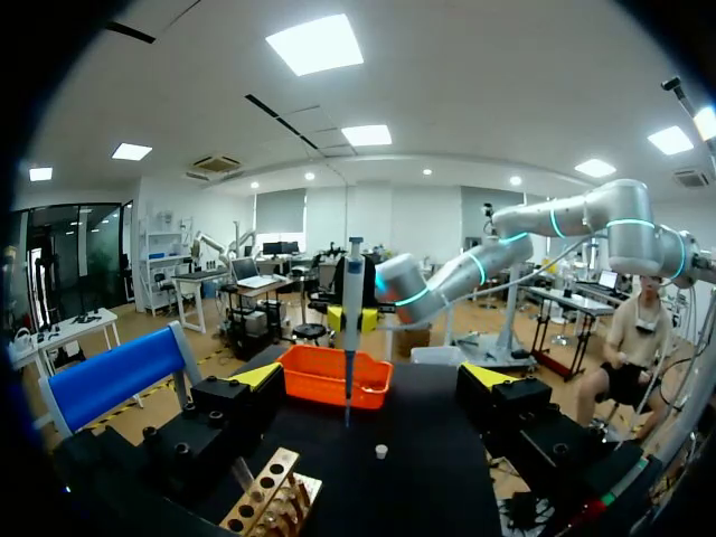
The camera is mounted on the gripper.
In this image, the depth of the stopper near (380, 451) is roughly 0.36 m.
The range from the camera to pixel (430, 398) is 0.56 m.
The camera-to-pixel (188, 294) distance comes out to 3.65 m.
